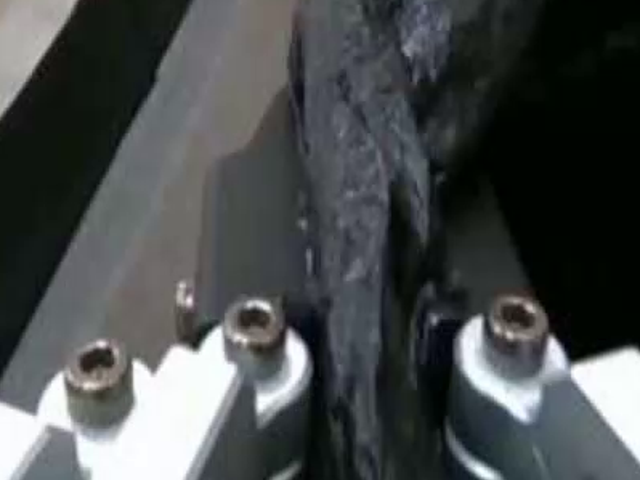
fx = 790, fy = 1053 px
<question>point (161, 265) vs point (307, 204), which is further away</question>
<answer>Point (161, 265)</answer>
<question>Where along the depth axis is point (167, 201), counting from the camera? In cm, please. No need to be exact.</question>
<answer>~49 cm</answer>
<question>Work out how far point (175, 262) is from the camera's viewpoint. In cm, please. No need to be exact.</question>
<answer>~49 cm</answer>
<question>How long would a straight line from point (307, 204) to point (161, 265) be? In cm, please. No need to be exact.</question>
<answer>~38 cm</answer>
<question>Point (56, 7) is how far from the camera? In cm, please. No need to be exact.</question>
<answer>~37 cm</answer>
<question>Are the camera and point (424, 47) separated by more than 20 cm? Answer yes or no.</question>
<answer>No</answer>
